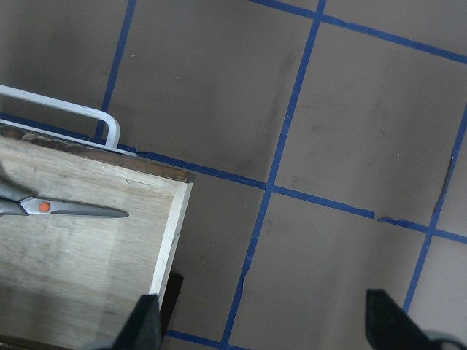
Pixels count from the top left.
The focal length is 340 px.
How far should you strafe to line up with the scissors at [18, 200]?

Left: 22.8 centimeters

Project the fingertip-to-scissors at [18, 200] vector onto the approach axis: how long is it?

17.4 centimeters

